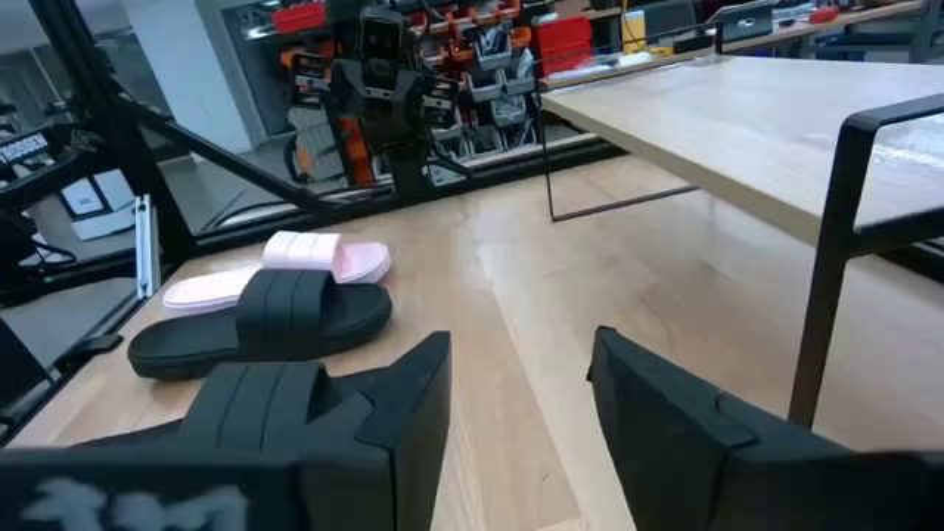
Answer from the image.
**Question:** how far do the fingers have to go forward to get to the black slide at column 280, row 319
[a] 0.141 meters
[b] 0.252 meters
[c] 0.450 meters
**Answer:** [b] 0.252 meters

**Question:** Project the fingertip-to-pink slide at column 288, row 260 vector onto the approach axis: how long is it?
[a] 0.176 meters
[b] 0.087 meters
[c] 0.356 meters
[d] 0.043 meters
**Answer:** [c] 0.356 meters

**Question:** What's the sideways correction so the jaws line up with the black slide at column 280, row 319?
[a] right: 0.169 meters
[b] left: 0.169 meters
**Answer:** [b] left: 0.169 meters

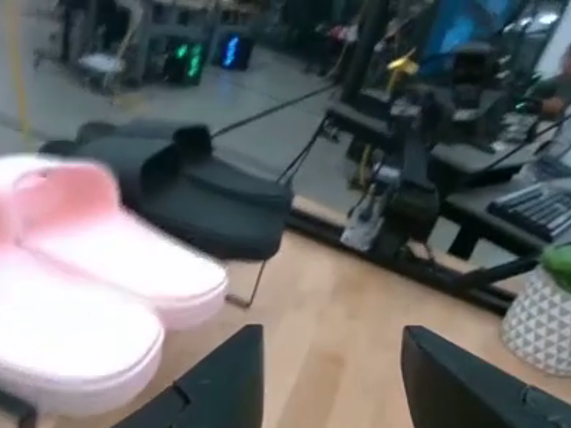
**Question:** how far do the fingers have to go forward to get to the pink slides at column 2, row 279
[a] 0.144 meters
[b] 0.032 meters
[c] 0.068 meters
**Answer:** [a] 0.144 meters

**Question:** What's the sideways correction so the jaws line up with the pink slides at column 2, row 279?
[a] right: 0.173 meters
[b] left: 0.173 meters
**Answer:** [b] left: 0.173 meters

